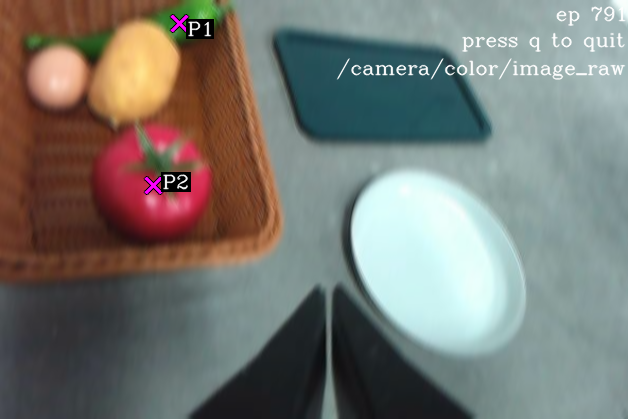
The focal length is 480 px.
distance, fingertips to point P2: 22.7 cm
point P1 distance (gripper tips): 37.5 cm
